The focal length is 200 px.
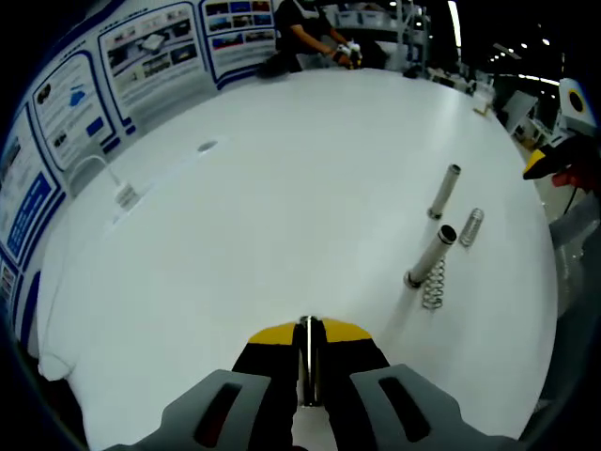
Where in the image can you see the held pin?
[307, 365]

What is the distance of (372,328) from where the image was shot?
0.377ft

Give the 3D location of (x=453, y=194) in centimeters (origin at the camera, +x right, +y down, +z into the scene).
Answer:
(17.6, -4.3, 18.5)

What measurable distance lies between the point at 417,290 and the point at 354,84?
30.15 inches

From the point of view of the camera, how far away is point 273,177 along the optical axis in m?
0.224

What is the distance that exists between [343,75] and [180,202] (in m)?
0.982

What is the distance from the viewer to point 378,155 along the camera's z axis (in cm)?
23.8

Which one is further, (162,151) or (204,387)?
(162,151)

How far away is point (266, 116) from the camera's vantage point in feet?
1.242

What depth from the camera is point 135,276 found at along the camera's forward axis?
0.152 m

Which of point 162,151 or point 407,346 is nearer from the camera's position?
point 407,346

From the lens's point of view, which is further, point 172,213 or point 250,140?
point 250,140

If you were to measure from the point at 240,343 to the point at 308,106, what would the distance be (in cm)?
46.0

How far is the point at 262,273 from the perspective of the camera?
0.488ft

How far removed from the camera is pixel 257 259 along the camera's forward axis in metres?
0.157

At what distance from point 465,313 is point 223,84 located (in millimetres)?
2381

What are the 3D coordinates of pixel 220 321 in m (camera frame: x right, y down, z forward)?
(-0.061, 0.067, 0.126)

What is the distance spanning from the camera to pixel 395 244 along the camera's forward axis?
0.502 feet
